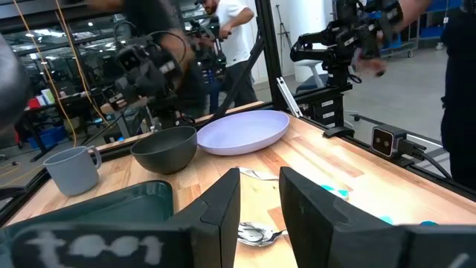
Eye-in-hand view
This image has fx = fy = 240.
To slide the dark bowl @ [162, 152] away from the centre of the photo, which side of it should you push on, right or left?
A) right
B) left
A)

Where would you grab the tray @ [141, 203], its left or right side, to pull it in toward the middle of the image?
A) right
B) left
A)

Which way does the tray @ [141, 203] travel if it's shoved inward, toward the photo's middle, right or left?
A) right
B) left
A)

